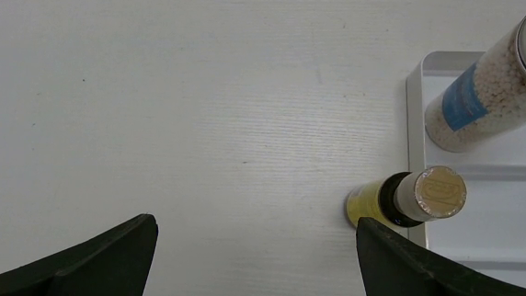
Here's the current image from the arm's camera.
### For the fingertips, which is closer: the tray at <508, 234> or the jar at <516, 84>?
Closer one's the jar.

